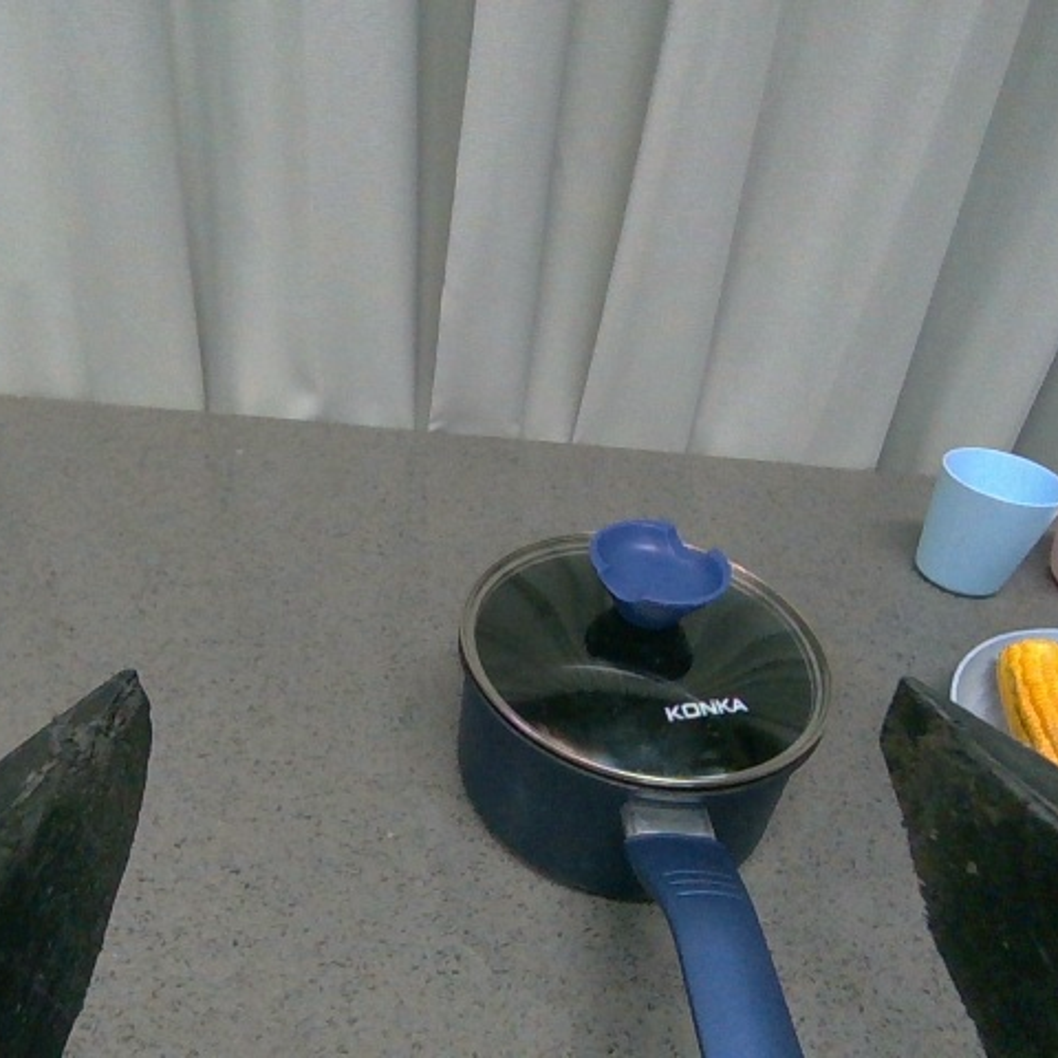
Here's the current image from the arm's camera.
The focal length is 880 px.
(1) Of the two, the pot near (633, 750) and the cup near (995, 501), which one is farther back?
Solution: cup
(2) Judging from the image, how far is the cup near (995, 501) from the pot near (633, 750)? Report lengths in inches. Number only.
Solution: 14.5
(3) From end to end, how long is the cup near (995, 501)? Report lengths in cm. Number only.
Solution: 10.7
